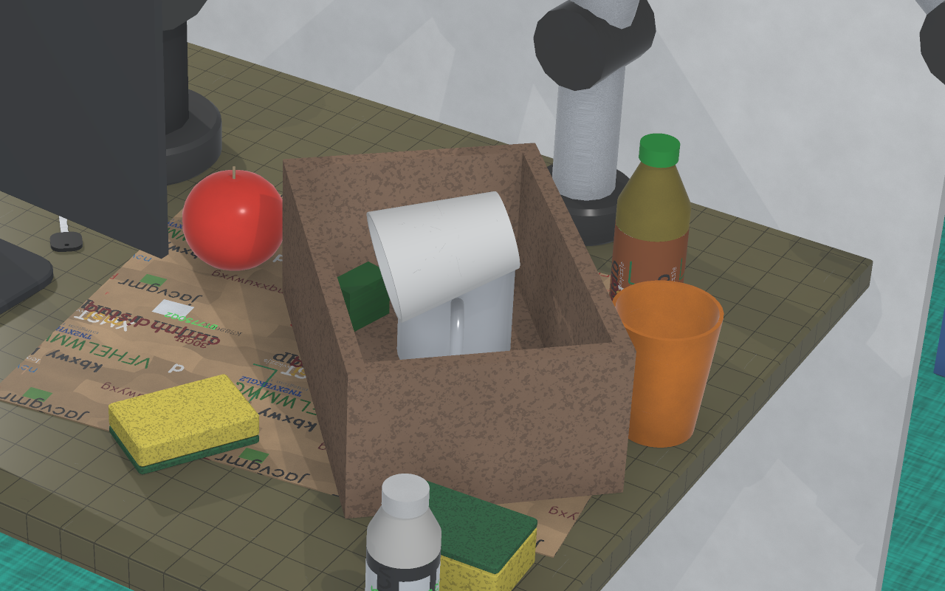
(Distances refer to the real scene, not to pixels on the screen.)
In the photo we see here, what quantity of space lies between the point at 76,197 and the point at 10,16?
13.8cm

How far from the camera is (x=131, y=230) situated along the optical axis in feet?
5.671

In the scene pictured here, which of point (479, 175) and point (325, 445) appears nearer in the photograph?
point (325, 445)

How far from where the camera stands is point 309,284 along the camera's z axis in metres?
1.767

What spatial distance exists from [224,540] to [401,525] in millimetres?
185

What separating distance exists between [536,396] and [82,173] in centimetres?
36.6

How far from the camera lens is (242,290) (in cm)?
192.6

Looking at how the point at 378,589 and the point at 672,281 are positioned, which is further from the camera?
the point at 672,281

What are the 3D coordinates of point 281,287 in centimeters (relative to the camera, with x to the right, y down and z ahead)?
(-15.2, -0.6, 193.2)

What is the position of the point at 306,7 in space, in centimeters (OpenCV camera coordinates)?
(-16.2, -28.2, 237.4)

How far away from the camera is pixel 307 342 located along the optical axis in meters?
1.803

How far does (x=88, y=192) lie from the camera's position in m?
1.738

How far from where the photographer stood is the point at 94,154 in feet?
5.632

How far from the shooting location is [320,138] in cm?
214.8

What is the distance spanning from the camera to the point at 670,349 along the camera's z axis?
1710 millimetres

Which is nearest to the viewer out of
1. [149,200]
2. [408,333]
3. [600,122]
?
[149,200]

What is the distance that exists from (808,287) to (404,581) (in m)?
0.568
